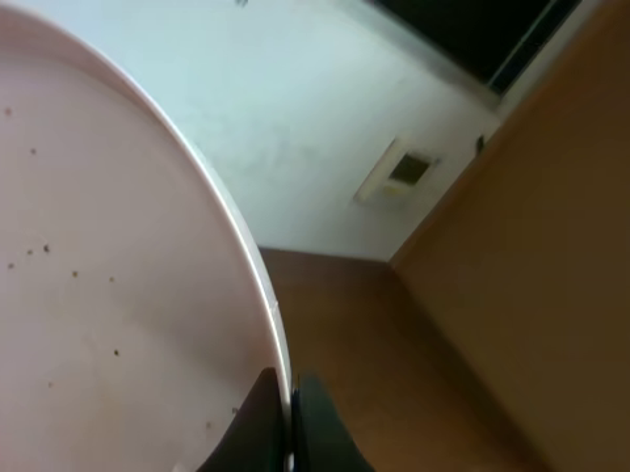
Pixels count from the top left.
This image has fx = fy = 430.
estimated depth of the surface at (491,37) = 72.4 centimetres
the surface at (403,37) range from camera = 58.3 centimetres
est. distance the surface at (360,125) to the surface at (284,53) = 18.2 centimetres
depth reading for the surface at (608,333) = 67.9 centimetres
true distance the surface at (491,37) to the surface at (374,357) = 55.9 centimetres
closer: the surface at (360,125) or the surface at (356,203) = the surface at (360,125)
